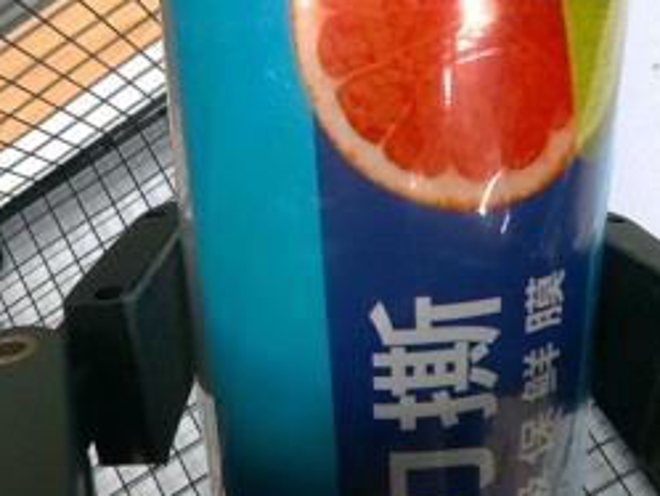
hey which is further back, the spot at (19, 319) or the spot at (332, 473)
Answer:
the spot at (19, 319)
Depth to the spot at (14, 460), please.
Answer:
about 6 cm
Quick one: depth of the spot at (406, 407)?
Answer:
about 7 cm
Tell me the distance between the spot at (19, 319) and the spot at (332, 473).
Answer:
about 22 cm
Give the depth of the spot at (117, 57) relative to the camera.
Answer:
about 24 cm
